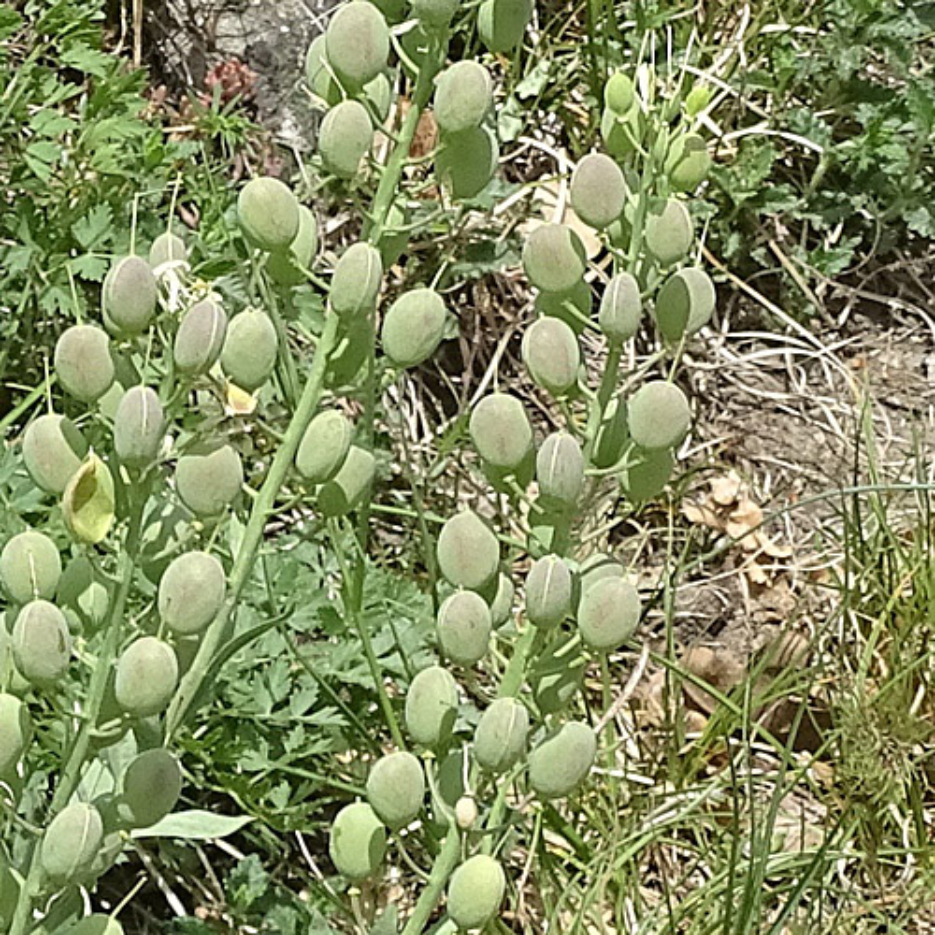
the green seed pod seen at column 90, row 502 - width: 0.3 inches
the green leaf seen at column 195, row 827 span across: 0.2 inches
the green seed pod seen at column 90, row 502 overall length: 0.5 inches
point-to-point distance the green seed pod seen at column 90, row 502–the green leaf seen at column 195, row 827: 3.3 inches
